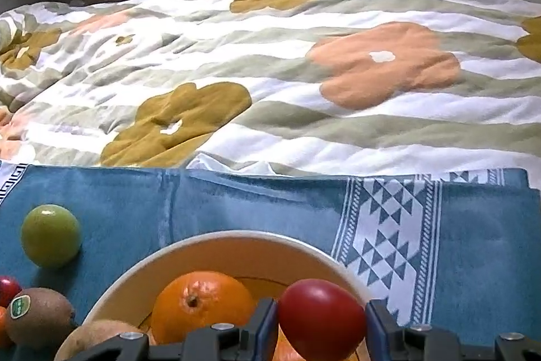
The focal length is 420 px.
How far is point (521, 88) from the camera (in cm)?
63.7
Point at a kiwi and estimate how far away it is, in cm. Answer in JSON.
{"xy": [38, 316], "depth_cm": 24.9}
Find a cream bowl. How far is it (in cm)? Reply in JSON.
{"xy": [250, 237], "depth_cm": 26.1}
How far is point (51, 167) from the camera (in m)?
0.418
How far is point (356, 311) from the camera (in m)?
0.130
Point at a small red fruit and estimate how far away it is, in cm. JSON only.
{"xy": [9, 287], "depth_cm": 28.5}
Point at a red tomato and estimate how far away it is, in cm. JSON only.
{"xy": [321, 318], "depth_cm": 12.7}
